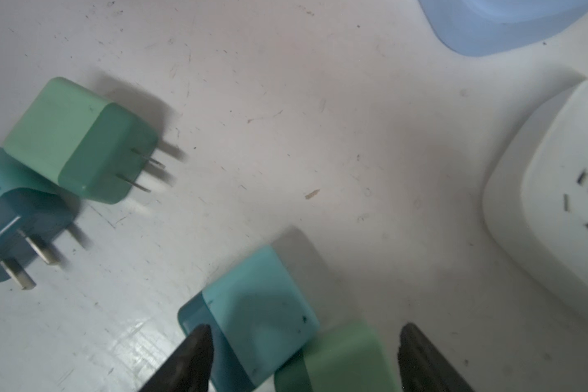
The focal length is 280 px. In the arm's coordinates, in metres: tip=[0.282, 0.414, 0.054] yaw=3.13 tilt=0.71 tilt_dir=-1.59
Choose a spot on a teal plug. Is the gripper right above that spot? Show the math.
Teal plug: pixel (255, 312)
Where the gripper would land: (303, 324)
Offset right in the picture ≈ -0.019 m
Offset up in the picture ≈ 0.005 m
Picture right, in the arm's axes = (cos(yaw), sin(yaw)) = (cos(3.13), sin(3.13)) = (-1.000, 0.012)
Picture up, in the arm's axes = (-sin(yaw), cos(yaw)) = (-0.012, -1.000)
Move = offset right · picture right + offset up · picture up = -0.019 · (-1.000, 0.012) + 0.005 · (-0.012, -1.000) = (0.019, -0.005) m
Goal = tip + move = (0.282, 0.414) + (0.019, -0.005) = (0.301, 0.409) m
Distance to move = √(0.019² + (-0.005)²) = 0.01965 m
Lined up (within 0.02 m)? 0.01965 < 0.02, so yes
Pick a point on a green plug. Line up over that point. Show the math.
Green plug: pixel (344, 368)
Where the gripper would land: (303, 324)
Offset right in the picture ≈ 0.016 m
Offset up in the picture ≈ -0.015 m
Picture right, in the arm's axes = (cos(yaw), sin(yaw)) = (cos(3.13), sin(3.13)) = (-1.000, 0.012)
Picture up, in the arm's axes = (-sin(yaw), cos(yaw)) = (-0.012, -1.000)
Move = offset right · picture right + offset up · picture up = 0.016 · (-1.000, 0.012) + (-0.015) · (-0.012, -1.000) = (-0.016, 0.015) m
Goal = tip + move = (0.282, 0.414) + (-0.016, 0.015) = (0.266, 0.429) m
Distance to move = √((-0.016)² + 0.015²) = 0.022 m
Already lined up (within 0.02 m)? 0.022 ≥ 0.02, so no
